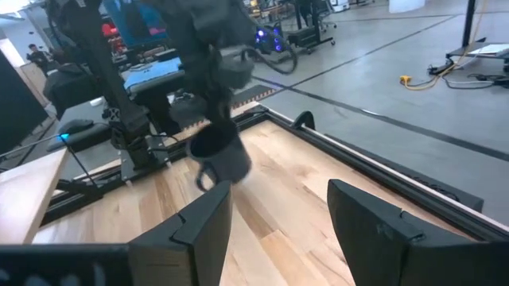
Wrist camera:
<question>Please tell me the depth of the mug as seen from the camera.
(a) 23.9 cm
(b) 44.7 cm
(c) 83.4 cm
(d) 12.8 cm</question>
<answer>(b)</answer>
